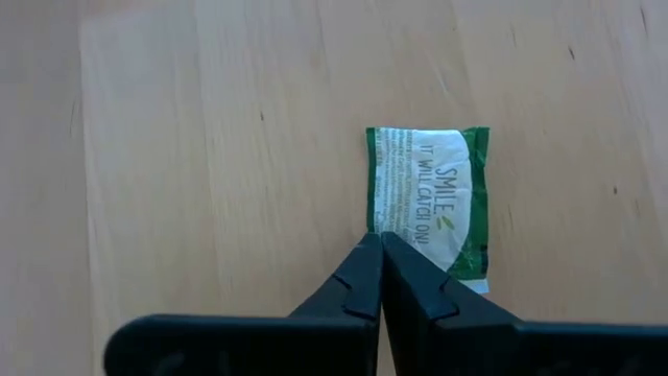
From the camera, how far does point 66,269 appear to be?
105 millimetres

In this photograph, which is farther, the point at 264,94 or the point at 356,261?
the point at 264,94

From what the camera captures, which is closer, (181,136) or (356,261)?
(356,261)

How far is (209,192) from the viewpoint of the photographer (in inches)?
4.08

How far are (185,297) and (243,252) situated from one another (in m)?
0.02

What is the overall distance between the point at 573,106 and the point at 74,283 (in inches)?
6.30

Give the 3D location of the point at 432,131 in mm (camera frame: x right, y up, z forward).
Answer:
(28, 18, 99)

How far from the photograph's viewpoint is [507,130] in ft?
0.32

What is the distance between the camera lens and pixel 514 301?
0.09m

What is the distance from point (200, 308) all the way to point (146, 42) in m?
0.09

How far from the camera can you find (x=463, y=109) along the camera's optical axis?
0.10 metres

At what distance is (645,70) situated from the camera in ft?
0.31

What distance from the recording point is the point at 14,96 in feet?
0.37

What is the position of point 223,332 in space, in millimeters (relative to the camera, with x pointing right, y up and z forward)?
(-11, -14, 34)

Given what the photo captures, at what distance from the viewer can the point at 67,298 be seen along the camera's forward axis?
0.343 ft

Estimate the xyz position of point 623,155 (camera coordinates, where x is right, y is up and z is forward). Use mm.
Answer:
(81, 10, 94)

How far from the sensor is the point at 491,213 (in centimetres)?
9.6

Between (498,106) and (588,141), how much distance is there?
1.05 inches

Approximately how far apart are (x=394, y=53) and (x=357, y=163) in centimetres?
3.6

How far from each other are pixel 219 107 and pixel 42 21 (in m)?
0.07
